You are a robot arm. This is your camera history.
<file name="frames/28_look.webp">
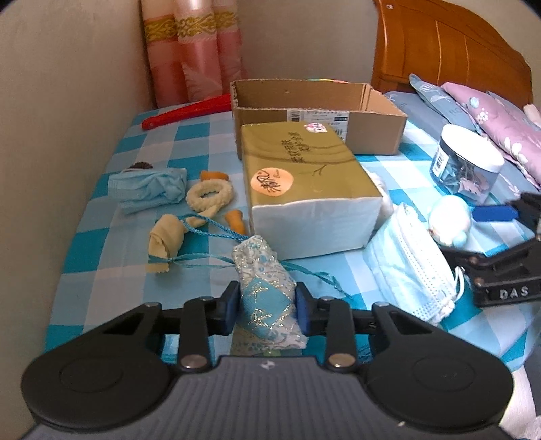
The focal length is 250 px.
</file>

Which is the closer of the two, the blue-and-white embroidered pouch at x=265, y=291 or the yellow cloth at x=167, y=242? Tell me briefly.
The nearer one is the blue-and-white embroidered pouch.
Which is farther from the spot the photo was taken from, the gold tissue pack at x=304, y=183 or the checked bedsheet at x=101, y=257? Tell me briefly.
The checked bedsheet sits farther back.
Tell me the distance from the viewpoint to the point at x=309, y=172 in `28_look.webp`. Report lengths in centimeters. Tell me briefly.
Somewhere near 18.1 centimeters.
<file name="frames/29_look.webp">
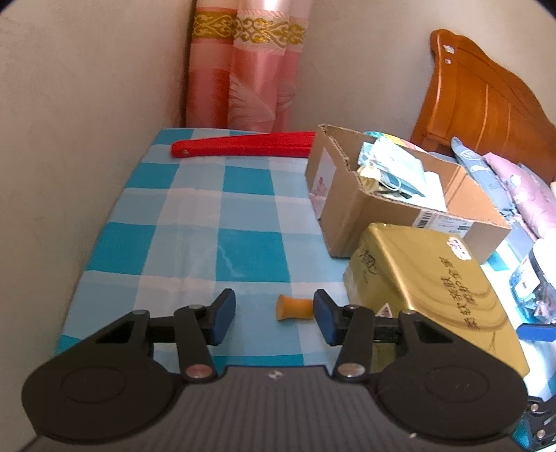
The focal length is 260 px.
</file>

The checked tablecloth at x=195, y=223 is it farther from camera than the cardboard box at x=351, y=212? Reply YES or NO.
YES.
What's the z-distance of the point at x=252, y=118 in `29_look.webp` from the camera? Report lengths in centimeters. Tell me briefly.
It's about 44.7 centimeters away.
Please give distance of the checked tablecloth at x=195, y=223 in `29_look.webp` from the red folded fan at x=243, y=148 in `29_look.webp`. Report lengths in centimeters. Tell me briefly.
Approximately 15.0 centimeters.
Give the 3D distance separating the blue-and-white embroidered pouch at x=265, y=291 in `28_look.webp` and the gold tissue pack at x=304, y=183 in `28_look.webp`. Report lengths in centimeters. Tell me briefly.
They're about 8.0 centimeters apart.
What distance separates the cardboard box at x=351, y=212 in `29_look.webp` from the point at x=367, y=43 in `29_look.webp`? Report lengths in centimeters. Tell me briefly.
Looks like 107.3 centimeters.
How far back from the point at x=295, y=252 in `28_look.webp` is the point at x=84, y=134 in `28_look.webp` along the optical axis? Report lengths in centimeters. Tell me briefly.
My estimate is 5.8 centimeters.
